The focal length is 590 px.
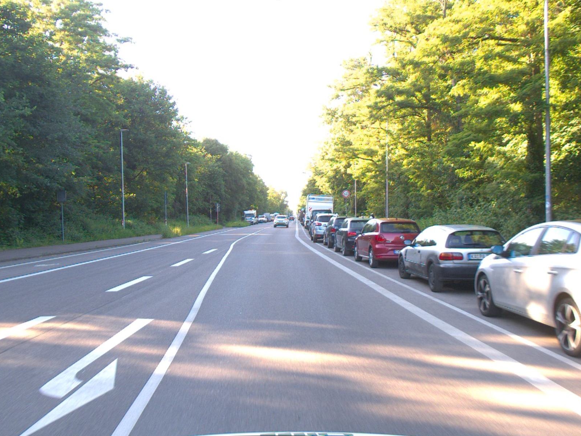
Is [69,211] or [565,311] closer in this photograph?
[565,311]

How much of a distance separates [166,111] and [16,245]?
99.6ft

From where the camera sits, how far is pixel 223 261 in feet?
63.1

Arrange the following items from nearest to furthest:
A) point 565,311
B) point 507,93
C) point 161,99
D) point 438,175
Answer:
point 565,311 < point 507,93 < point 438,175 < point 161,99

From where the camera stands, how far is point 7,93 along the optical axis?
28073mm

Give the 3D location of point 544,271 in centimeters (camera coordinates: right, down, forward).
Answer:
(320, 64, 748)

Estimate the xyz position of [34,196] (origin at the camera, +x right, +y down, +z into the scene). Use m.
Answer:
(-15.16, -1.19, 34.35)

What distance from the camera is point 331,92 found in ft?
249

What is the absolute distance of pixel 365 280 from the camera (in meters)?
14.1

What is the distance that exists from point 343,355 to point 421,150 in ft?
112

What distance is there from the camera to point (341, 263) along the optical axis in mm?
18744

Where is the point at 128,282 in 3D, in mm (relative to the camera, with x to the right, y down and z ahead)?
(-3756, 1412, 13484)

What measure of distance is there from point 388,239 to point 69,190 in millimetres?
25928

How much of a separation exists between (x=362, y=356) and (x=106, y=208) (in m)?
47.2

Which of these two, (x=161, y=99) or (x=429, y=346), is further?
(x=161, y=99)

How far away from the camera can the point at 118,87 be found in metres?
49.4

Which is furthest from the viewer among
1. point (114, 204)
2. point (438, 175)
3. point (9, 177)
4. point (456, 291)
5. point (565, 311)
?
point (114, 204)

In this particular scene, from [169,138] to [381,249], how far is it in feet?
149

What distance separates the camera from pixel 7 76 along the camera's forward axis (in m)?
29.1

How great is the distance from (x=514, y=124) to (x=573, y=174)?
386cm

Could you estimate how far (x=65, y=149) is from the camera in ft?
109

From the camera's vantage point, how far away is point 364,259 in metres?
20.2

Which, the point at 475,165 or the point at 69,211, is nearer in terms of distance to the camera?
the point at 475,165
